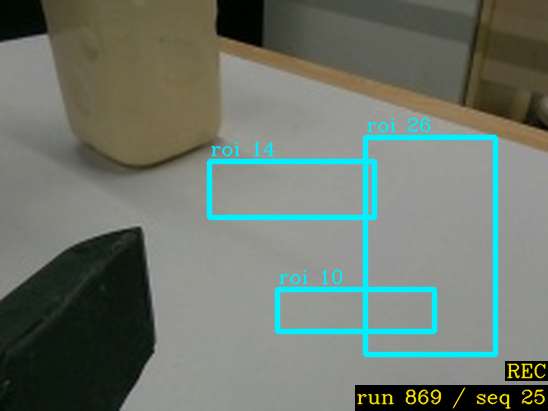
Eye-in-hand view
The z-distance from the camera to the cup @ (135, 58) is 0.317 metres.
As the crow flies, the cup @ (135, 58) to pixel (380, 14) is 1.390 metres.
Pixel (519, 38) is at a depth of 1.342 metres.
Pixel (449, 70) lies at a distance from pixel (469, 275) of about 1.347 metres.
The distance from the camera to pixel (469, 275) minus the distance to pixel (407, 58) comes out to -1.297 metres.
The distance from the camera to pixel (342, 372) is 0.211 metres.
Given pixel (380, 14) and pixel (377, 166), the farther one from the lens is pixel (380, 14).
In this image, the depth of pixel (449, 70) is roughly 1.478 metres.
